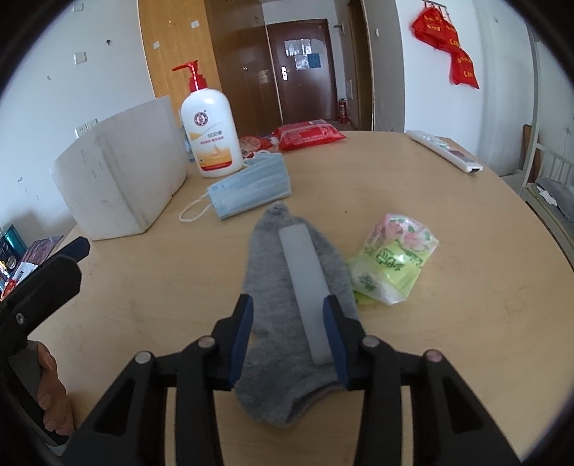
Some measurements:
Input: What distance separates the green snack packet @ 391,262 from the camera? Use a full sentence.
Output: Measured from the camera, the green snack packet @ 391,262 is 0.13 m away.
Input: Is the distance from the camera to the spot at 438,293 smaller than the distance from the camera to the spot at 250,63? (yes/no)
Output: Yes
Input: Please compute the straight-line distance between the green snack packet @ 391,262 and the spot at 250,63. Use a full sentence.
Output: The direct distance between the green snack packet @ 391,262 and the spot at 250,63 works out to 2.67 m.
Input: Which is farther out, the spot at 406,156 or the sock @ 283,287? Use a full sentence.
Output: Given the spot at 406,156 and the sock @ 283,287, the farther one from the lens is the spot at 406,156.
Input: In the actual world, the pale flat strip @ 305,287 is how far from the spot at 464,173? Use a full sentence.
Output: Going straight from the pale flat strip @ 305,287 to the spot at 464,173 covers 0.33 m.
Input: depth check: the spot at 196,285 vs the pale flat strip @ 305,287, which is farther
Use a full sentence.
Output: Of the pair the spot at 196,285 and the pale flat strip @ 305,287, the one farther out is the spot at 196,285.
